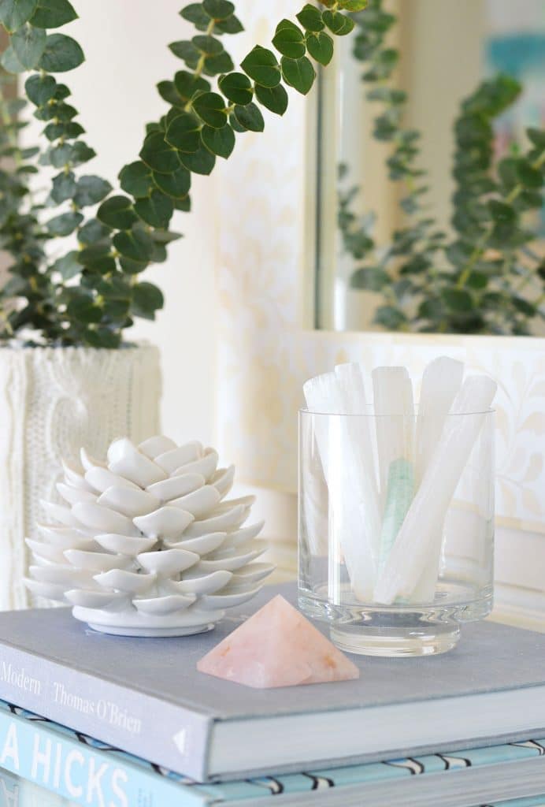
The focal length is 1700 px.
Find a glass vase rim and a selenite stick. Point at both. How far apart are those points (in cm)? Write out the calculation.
Glass vase rim: pixel (390, 414), depth: about 74.3 cm
Selenite stick: pixel (428, 440), depth: about 74.1 cm
Difference across the image: about 2.0 cm
Depth difference = 74.3 - 74.1 = 0.2 cm
Distance = sqrt(difference across the image^2 + depth difference^2) = sqrt(2.0^2 + 0.2^2) = 2.0 cm
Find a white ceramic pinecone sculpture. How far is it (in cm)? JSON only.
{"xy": [149, 541], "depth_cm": 77.1}
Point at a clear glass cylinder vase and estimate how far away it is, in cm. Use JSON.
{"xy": [396, 529], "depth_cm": 73.9}
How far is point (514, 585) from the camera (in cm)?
88.4
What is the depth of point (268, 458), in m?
1.028
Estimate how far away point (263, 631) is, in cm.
69.9
